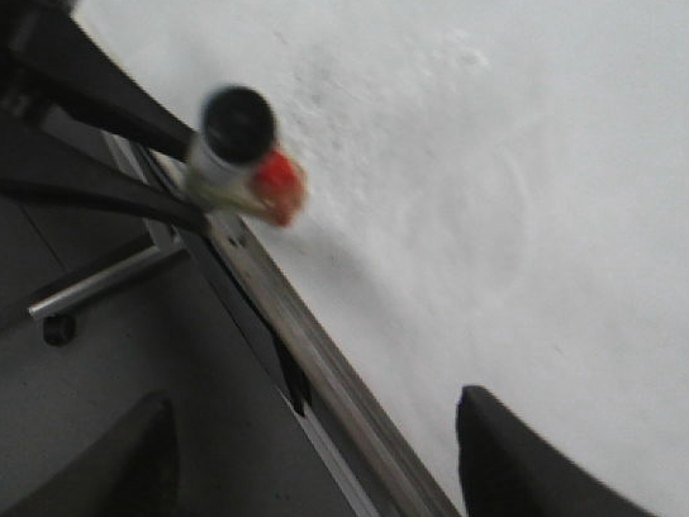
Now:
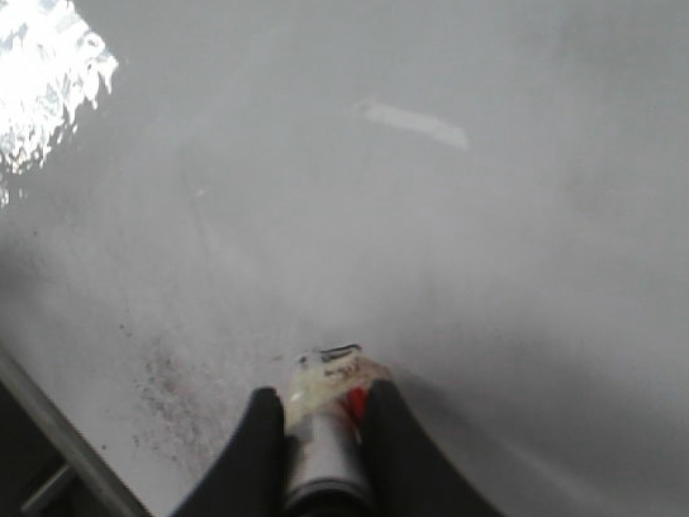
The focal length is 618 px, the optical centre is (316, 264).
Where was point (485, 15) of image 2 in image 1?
out of view
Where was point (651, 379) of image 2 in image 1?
out of view
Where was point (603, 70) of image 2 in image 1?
out of view
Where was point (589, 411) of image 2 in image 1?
out of view
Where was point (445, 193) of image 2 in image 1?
out of view
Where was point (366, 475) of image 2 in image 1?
on the gripper
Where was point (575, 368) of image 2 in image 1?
out of view
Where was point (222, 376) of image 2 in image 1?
[389, 84]
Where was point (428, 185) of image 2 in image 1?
out of view
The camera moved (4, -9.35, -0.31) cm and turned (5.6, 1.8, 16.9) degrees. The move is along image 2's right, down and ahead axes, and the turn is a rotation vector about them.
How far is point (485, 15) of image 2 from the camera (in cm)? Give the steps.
Same point in image 1: out of view, so can't triangulate
Depth ≈ 15.4 cm
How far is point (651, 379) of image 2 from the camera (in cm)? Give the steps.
Same point in image 1: out of view, so can't triangulate
Depth ≈ 14.2 cm
